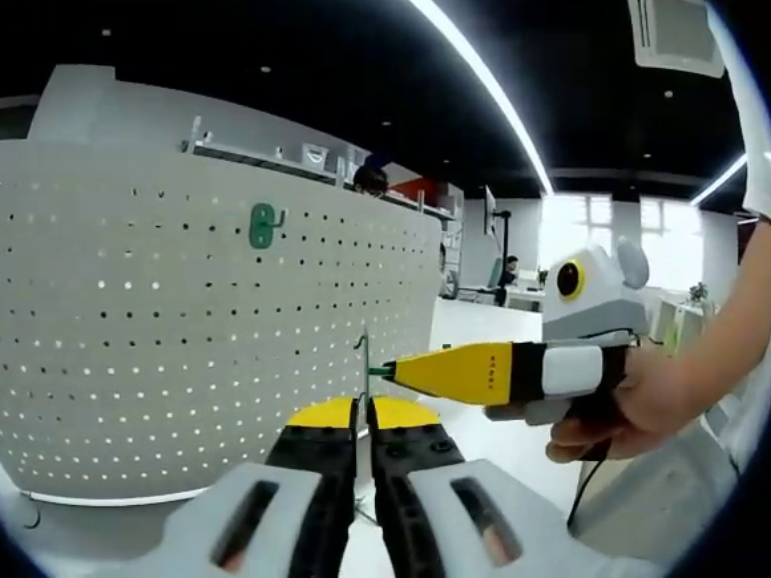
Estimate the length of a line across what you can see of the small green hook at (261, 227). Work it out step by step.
Physical span ≈ 4.4 cm
Endpoints: (252, 246), (272, 206)
Span in the image = √((272 - 252)² + (246 - 206)²) = 45 px
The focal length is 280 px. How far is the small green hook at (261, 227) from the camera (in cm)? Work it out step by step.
Distance = focal length × physical span / span in the image = 280 × 4.4 / 45 = 27.4 cm
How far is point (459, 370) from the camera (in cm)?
10.7
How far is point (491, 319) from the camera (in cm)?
140.4
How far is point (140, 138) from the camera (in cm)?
178.9
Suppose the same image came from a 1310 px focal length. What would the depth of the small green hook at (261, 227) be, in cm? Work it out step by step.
Distance = focal length × physical span / span in the image = 1310 × 4.4 / 45 = 128.1 cm
